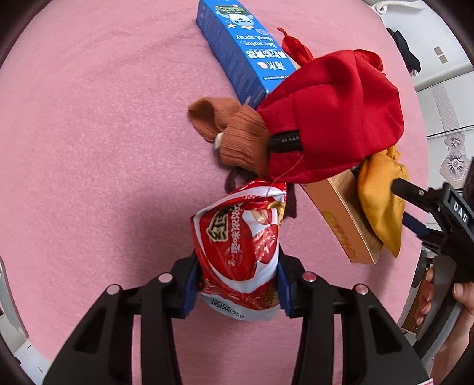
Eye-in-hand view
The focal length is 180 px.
Query: What's the actual width across the red snack wrapper at pixel [236, 232]?
Result: 0.043m
Query: closest to cam between the red snack wrapper at pixel [236, 232] and the pink blanket at pixel [107, 170]?
Result: the red snack wrapper
Query: Estimate depth: the blue nasal-spray box at pixel [254, 62].
Result: 0.121m
Query: how far is it the red snack wrapper at pixel [236, 232] to the blue nasal-spray box at pixel [254, 62]
Result: 0.136m
